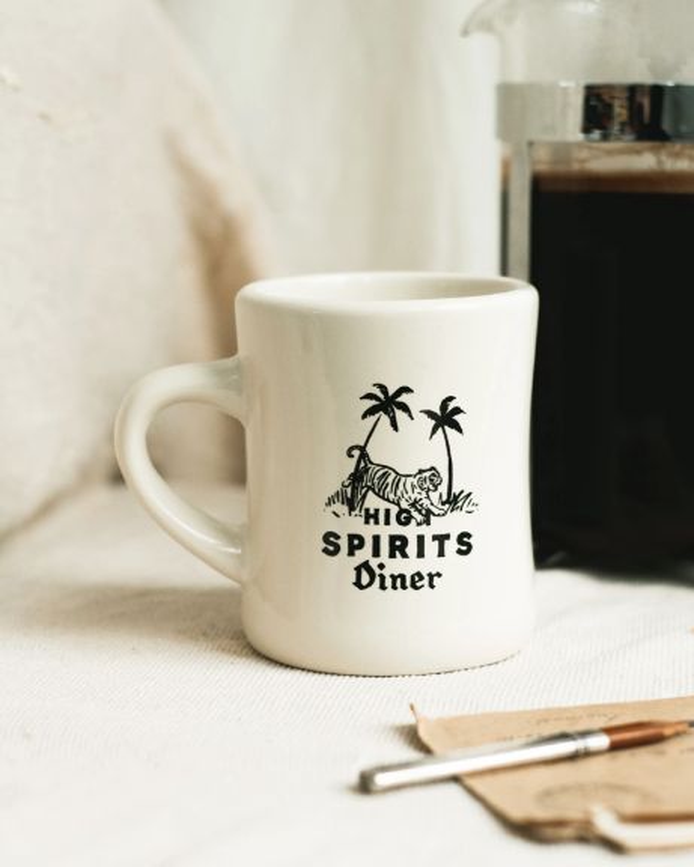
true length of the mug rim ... 0.085 metres
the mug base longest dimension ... 0.071 metres
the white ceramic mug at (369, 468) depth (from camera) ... 0.555 metres
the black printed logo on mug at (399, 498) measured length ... 0.053 metres
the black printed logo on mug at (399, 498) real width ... 0.038 metres
